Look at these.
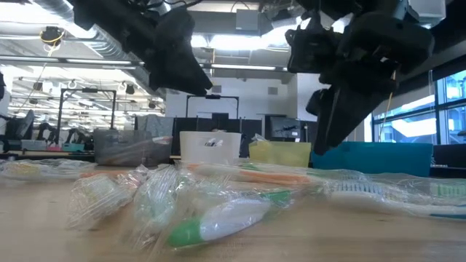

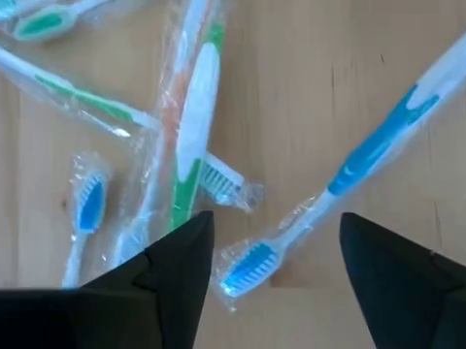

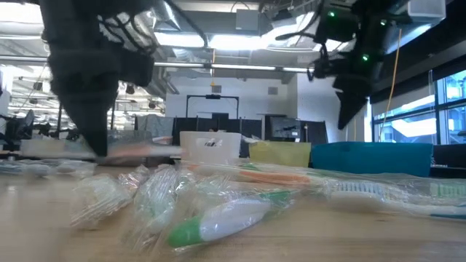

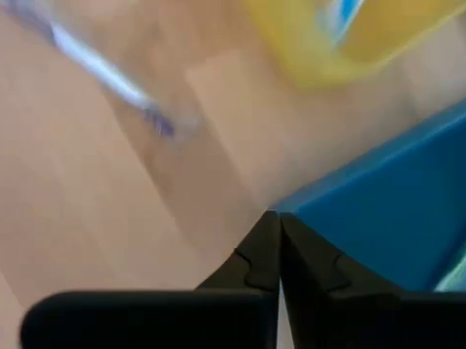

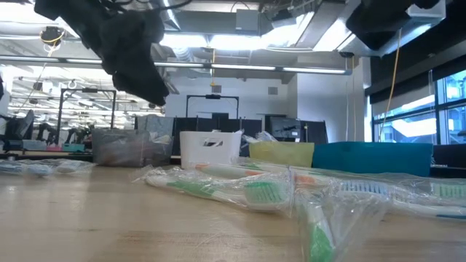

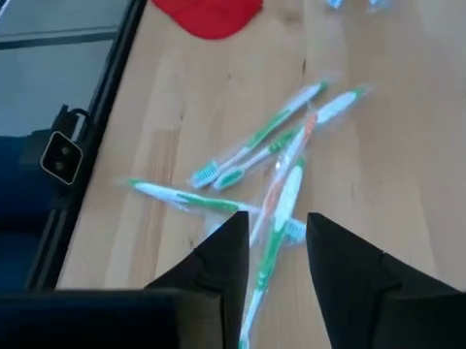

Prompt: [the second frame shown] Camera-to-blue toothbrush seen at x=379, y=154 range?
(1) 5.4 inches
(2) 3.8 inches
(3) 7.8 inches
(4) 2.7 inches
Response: 1

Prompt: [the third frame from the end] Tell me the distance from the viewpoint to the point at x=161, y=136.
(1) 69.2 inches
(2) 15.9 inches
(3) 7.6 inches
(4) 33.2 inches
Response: 3

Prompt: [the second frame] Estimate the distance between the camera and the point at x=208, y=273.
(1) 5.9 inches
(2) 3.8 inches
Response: 2

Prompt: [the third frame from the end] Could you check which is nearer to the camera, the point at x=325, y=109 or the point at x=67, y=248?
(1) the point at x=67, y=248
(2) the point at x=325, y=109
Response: 1

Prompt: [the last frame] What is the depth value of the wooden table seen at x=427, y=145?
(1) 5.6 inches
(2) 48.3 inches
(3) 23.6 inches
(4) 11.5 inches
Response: 4

